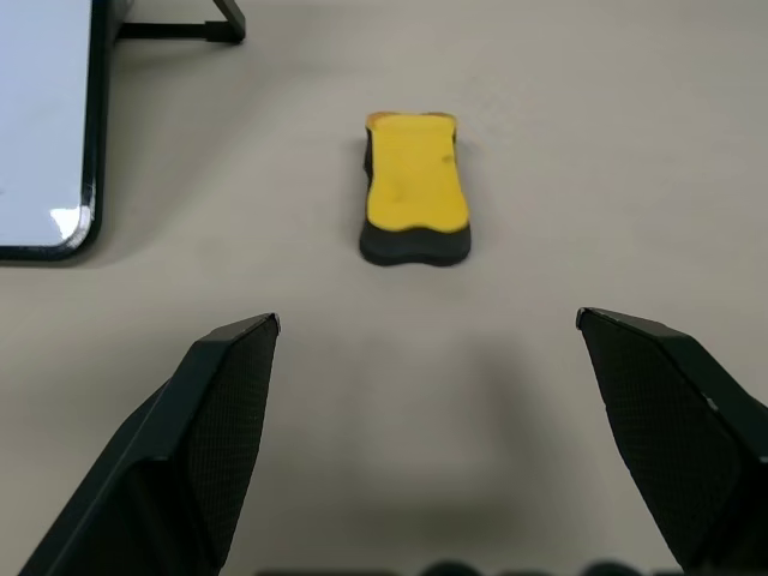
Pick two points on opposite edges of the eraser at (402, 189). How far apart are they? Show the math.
Actual size ≈ 3.3 cm
Edges: (367, 189), (461, 189)
Size in the image = 461 − 367 = 94 px
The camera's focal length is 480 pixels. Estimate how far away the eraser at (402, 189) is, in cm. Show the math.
Distance = focal length × actual size ÷ size in the image = 480 × 3.3 ÷ 94 = 16.9 cm
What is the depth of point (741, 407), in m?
0.064
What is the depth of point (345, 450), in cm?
12.6
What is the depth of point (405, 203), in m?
0.166
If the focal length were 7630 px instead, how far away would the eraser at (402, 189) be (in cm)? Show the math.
Distance = focal length × actual size ÷ size in the image = 7630 × 3.3 ÷ 94 = 267.9 cm
